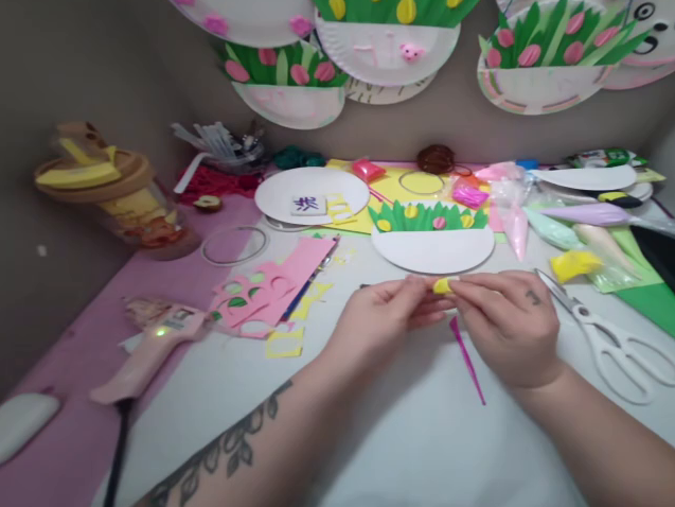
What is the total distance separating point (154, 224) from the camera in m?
0.422

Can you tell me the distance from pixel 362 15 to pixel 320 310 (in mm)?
461

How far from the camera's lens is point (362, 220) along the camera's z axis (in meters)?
0.488

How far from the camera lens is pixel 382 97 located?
45.8cm

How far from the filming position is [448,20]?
0.331 m

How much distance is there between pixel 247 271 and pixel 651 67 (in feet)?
2.153

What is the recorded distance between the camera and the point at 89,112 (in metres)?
0.564

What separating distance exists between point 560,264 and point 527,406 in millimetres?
224

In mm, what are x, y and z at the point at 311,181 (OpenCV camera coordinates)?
(-43, -158, 549)

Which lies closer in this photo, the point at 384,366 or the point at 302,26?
the point at 384,366

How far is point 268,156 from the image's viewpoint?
60.0 centimetres

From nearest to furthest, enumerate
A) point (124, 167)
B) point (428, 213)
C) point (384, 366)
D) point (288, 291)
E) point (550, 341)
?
point (550, 341) → point (384, 366) → point (124, 167) → point (288, 291) → point (428, 213)

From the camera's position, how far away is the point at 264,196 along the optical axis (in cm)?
53.4

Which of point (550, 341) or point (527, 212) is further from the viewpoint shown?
point (527, 212)

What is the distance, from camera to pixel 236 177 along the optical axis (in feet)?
1.902

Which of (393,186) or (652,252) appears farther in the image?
(393,186)

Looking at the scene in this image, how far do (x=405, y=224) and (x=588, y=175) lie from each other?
33.0 cm

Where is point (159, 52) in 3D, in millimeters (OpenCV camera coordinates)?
(-257, -391, 500)

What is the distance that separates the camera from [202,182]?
57.2 cm

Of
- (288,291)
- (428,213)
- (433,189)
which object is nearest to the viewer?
(288,291)

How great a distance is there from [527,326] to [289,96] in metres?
0.499

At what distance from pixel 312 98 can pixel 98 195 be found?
11.95 inches

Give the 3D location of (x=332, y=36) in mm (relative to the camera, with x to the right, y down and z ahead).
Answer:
(-10, -348, 368)
